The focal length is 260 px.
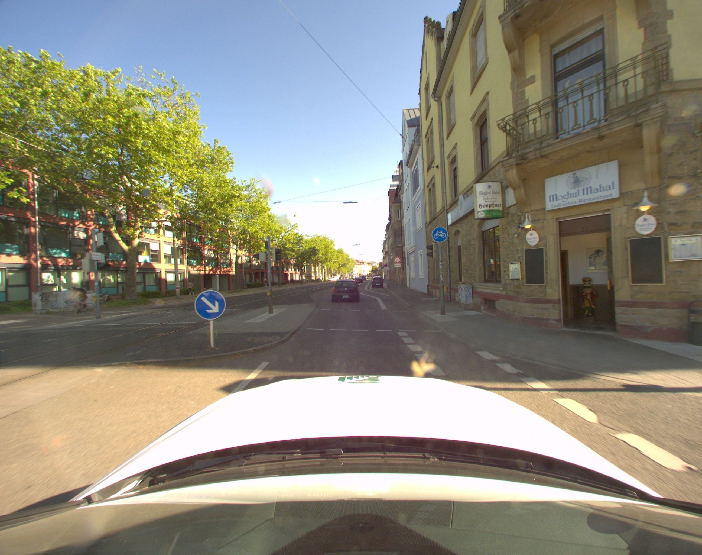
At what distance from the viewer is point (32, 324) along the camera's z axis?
12.9 metres

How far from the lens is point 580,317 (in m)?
7.79

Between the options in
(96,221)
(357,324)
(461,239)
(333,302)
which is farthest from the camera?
(96,221)

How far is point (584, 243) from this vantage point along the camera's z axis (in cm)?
774

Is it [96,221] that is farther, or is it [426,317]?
[96,221]

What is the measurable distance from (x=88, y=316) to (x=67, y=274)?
10.6 metres

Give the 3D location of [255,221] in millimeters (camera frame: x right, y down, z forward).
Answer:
(-13622, -7295, 35776)

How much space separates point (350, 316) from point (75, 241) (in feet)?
91.6

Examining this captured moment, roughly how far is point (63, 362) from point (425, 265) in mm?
18687

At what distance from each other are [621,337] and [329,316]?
26.8ft

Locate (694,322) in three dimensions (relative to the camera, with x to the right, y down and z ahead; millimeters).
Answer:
(6551, 885, 5089)

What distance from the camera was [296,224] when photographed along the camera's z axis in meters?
53.1

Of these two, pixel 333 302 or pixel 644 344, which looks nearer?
pixel 644 344

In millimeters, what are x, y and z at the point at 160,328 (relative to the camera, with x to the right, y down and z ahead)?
(-6155, 1649, 8286)

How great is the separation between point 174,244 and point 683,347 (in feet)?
110

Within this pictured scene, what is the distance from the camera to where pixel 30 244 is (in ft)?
62.2

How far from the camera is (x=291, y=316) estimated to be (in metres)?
10.3

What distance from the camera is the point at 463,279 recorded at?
511 inches

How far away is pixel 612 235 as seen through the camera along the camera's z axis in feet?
19.4

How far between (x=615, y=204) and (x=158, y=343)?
1098cm

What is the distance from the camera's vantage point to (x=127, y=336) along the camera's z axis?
7305 mm

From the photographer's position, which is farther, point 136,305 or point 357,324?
point 136,305

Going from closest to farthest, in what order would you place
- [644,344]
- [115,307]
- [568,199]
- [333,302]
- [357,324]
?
1. [644,344]
2. [568,199]
3. [357,324]
4. [333,302]
5. [115,307]
